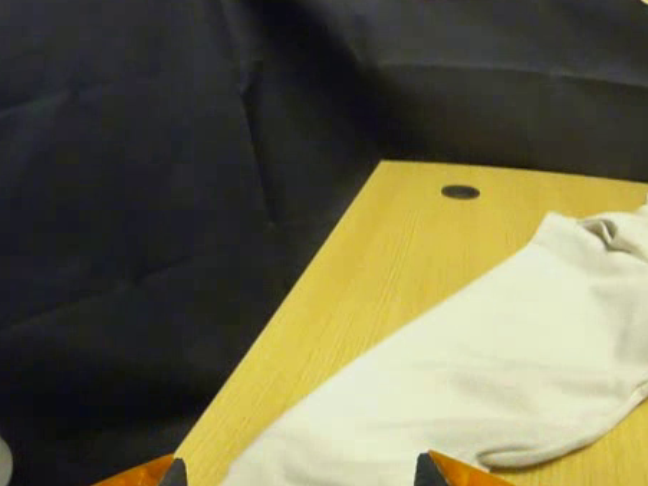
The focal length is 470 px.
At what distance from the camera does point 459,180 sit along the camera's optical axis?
64.0cm

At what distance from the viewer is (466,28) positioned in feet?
2.02

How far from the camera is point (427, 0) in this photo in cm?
61.0

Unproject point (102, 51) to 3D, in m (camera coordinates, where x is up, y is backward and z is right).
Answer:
(0.318, -0.549, -0.309)

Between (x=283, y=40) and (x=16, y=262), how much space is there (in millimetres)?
570

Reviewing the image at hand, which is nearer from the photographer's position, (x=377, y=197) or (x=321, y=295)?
(x=321, y=295)

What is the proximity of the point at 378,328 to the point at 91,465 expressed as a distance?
70.7 cm

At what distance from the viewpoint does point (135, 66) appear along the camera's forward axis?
59.2cm

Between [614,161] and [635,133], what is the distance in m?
0.07

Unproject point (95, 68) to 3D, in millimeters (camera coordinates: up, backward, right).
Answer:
(288, -551, -317)

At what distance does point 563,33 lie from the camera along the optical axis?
0.57 metres

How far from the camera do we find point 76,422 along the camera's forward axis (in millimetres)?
654

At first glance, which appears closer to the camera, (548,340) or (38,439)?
(548,340)

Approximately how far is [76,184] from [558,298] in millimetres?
608

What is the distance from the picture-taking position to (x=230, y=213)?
0.77 m

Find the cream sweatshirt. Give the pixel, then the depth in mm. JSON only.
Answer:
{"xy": [611, 354], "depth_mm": 271}

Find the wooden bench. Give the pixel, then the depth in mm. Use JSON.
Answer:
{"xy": [381, 253], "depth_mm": 450}

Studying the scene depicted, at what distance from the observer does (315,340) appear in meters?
0.33

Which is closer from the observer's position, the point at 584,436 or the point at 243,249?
the point at 584,436
